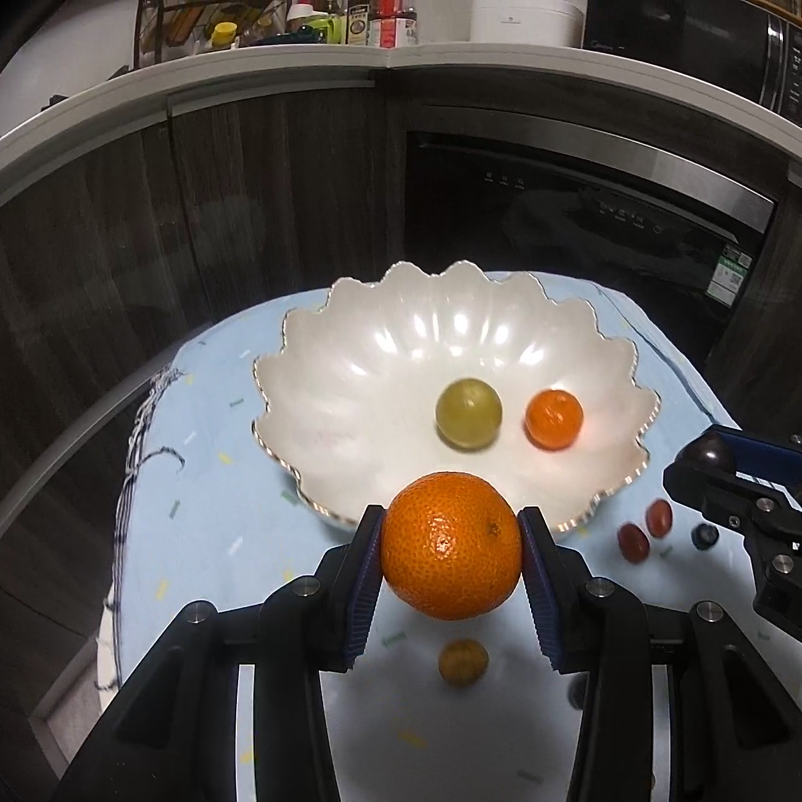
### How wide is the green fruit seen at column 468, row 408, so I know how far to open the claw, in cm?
4.6 centimeters

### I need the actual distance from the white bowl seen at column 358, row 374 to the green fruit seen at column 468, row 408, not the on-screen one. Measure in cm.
11.3 centimeters

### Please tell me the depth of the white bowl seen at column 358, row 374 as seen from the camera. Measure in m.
0.315 meters

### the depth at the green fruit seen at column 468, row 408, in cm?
25.4 centimeters

